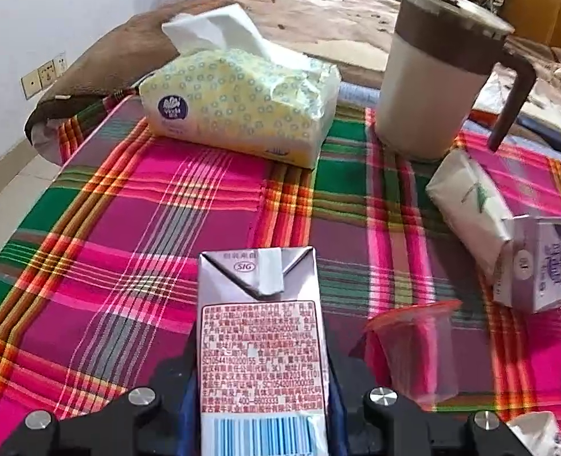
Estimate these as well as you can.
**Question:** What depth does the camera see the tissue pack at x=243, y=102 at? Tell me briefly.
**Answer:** Estimated at 219 mm.

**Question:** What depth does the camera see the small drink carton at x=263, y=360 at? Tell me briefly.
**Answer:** Estimated at 88 mm.

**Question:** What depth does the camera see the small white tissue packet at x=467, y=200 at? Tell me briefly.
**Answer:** Estimated at 187 mm.

